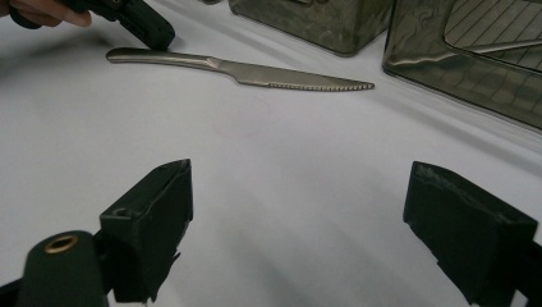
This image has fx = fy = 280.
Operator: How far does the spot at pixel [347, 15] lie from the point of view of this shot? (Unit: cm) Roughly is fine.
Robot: 19
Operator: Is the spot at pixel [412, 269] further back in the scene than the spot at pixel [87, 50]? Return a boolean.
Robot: False
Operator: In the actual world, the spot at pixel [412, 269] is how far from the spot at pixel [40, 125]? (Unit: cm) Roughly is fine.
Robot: 26
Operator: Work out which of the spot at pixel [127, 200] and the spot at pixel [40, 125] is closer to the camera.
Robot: spot at pixel [127, 200]
